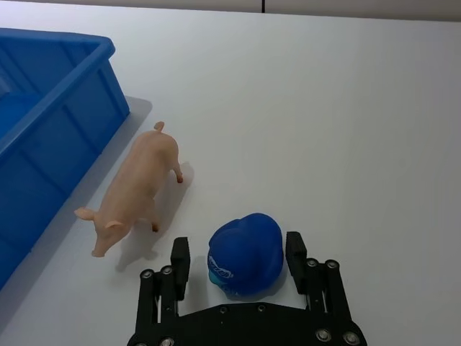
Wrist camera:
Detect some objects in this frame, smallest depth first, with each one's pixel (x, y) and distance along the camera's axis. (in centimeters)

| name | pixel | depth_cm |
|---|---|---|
| blue rubber duck | [245, 256] | 14.0 |
| pink toy pig | [129, 197] | 17.3 |
| blue plastic bin | [63, 101] | 19.8 |

